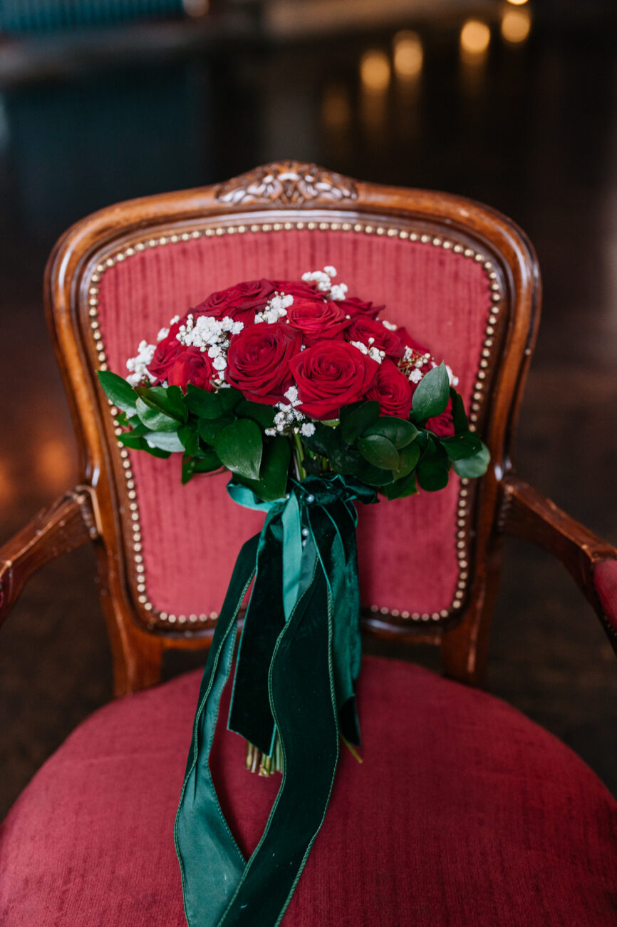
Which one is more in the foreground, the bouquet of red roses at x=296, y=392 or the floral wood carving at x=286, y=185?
The bouquet of red roses.

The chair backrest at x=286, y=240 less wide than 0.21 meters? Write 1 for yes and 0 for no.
0

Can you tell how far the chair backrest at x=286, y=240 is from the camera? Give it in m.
Roughly 1.140 meters.

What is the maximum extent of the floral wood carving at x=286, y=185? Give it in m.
Roughly 0.135 meters.

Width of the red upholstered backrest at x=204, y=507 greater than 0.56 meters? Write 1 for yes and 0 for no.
0

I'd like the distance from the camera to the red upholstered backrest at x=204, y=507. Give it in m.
Roughly 1.176 meters.

